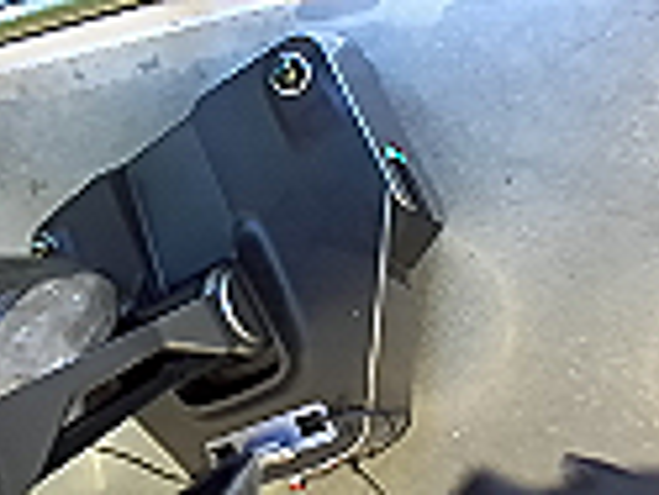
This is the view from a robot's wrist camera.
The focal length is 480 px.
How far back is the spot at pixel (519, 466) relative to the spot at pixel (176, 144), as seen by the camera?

111 millimeters.

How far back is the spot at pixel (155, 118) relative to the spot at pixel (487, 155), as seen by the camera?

261 millimeters.

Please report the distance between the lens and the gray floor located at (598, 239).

It's roughly 742 millimeters from the lens.

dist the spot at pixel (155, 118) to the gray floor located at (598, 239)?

~897 millimeters

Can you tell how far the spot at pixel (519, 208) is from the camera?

Around 776 millimeters.

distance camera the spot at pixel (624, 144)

That's 712 millimeters.

